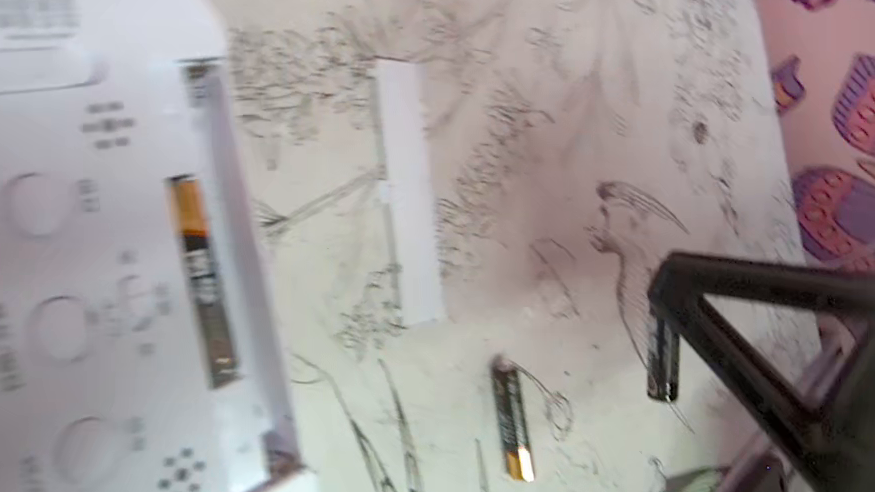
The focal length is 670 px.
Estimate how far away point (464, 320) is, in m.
0.273
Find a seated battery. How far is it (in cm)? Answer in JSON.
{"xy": [207, 289], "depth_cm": 14.8}
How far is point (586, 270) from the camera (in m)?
0.336
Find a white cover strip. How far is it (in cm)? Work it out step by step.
Pixel: (409, 196)
Edges: (394, 60), (421, 324)
Size in pixels = sqrt((421 - 394)^2 + (324 - 60)^2) = 265 px
Physical size: about 9.6 cm
Distance = focal length * physical size / size in pixels = 670 * 9.6 / 265 = 24.3 cm
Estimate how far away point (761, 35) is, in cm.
60.3
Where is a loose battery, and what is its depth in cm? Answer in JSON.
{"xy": [512, 419], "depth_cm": 28.2}
